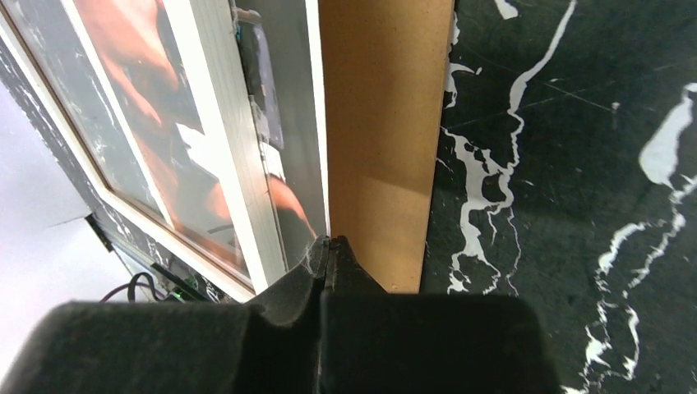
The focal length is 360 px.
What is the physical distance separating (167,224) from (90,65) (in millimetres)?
173

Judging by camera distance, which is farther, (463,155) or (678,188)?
(463,155)

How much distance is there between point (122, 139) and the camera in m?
0.350

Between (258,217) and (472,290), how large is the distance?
0.133m

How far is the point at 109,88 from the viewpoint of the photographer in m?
0.302

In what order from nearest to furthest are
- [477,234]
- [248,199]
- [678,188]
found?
[678,188] < [477,234] < [248,199]

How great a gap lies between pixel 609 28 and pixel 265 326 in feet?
0.378

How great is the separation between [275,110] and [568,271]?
15.4 cm

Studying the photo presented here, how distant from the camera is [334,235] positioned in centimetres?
19.6

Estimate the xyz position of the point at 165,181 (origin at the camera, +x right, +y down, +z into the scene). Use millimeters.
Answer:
(-174, -18, 337)

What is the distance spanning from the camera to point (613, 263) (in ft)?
0.430

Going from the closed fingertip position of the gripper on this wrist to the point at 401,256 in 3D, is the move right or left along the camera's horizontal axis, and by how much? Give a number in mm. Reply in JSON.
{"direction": "right", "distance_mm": 37}

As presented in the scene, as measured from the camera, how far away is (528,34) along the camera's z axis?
108 mm

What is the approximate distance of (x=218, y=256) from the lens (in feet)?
1.156

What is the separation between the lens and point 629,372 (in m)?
0.154

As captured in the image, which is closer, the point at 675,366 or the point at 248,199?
the point at 675,366

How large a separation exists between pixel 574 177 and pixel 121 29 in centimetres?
28.2

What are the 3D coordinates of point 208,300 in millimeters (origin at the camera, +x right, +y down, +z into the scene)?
(-203, 145, 512)

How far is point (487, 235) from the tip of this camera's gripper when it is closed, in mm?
70

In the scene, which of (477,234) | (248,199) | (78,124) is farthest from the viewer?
(78,124)

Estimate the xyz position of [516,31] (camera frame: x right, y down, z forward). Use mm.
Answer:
(52, -52, 109)

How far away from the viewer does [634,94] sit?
100mm

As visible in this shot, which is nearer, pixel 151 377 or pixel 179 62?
pixel 151 377

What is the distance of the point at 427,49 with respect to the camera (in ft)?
0.415

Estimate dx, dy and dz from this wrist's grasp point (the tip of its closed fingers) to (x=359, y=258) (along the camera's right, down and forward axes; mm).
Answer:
(14, 16, 61)

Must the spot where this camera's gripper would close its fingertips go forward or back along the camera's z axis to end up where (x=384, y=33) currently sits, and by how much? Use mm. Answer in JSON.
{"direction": "back", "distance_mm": 18}

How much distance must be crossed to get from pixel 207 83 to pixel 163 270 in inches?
20.00
